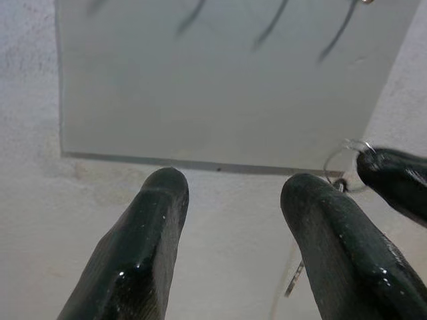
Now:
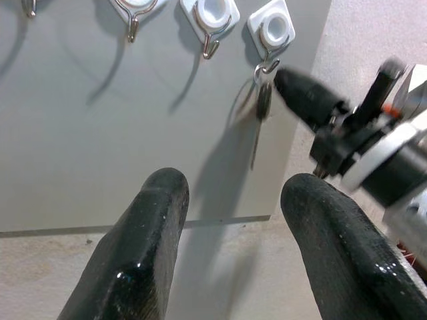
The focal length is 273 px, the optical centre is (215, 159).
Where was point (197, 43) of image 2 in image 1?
out of view
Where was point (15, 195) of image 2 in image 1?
[107, 120]
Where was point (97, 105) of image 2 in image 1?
[184, 34]
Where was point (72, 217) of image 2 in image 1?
[153, 149]
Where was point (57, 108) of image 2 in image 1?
[148, 35]
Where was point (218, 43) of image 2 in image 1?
out of view
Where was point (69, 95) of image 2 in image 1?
[160, 21]
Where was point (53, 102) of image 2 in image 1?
[145, 28]
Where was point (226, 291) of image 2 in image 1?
[287, 245]
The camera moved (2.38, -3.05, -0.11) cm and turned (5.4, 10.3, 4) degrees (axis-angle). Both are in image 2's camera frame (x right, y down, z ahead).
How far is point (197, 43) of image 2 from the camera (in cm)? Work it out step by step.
Same point in image 1: out of view, so can't triangulate
Depth by eye ~ 21.9 cm
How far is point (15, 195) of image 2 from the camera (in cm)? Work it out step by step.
Same point in image 1: (107, 120)
Lens distortion: small
Corrected for the turn = (107, 120) rotated by (-5.4, -10.3, -4) degrees = (45, 154)
Shift in y = 154 - 195 = -41 px
Pixels from centre = 154 - 159 = -5 px
Depth = (focal length * move down - pixels from centre * move ahead) / shift = (273 * (-3.05) - (-5) * (-0.11)) / (-41) = (-832.65 - 0.55) / (-41) = -833.2 / (-41) = 20.3 cm
